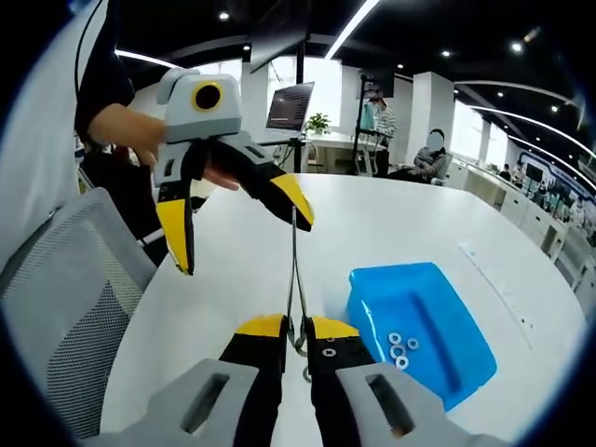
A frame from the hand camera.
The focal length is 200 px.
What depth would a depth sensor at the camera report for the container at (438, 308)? 177 millimetres
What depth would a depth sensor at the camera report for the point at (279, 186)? 146 millimetres
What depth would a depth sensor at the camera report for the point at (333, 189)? 558 millimetres
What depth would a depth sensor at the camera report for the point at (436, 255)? 299 millimetres
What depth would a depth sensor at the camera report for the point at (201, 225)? 352 millimetres
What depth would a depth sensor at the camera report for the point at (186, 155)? 140 millimetres
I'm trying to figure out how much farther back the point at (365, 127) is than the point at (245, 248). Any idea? 1288 millimetres
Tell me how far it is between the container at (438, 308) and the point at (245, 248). 288 millimetres
